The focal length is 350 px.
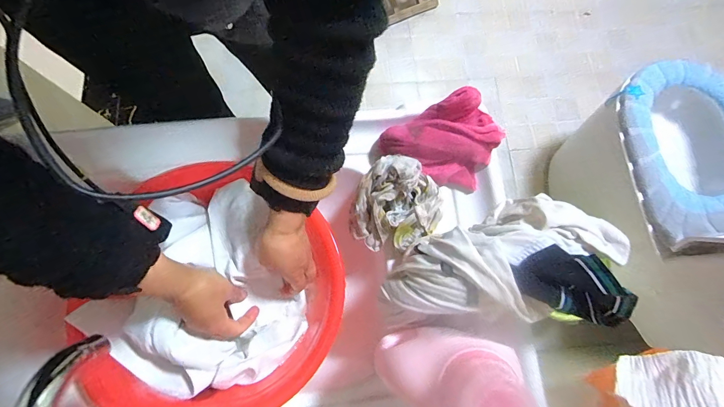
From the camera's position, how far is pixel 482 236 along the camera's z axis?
0.327 m

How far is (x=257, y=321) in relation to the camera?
0.509m

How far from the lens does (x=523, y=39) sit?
1.442m

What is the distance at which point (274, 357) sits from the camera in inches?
18.51

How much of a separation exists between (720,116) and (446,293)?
102.6 cm

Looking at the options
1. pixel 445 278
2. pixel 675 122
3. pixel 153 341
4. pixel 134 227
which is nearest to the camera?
pixel 445 278

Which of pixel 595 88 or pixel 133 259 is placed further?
pixel 595 88

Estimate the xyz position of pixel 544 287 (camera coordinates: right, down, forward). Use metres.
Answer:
(0.162, 0.075, 0.309)

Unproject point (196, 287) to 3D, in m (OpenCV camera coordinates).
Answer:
(-0.186, 0.095, 0.403)

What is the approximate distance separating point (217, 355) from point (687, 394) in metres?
0.568

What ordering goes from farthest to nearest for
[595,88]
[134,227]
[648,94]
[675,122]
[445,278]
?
[595,88] > [675,122] > [648,94] > [134,227] > [445,278]

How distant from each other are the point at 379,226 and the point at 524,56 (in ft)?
4.315

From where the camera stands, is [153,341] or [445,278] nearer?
[445,278]

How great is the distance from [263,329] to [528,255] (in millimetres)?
371

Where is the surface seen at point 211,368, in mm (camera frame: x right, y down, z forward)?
(-193, 212, 461)

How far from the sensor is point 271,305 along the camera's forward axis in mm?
518

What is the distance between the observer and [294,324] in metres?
0.506

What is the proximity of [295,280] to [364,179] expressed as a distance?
157mm

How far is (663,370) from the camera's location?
1.488 feet

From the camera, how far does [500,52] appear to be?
1395mm

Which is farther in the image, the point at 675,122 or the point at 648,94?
the point at 675,122

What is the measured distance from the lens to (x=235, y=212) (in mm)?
470

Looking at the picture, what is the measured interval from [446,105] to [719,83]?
2.998ft
